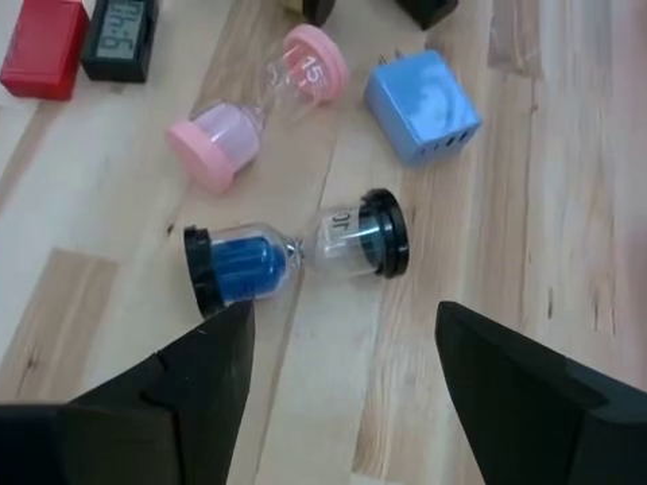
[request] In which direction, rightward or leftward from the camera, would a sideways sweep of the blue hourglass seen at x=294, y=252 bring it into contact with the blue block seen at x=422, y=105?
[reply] Rightward
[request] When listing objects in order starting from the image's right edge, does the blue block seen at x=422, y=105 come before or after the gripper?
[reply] Before
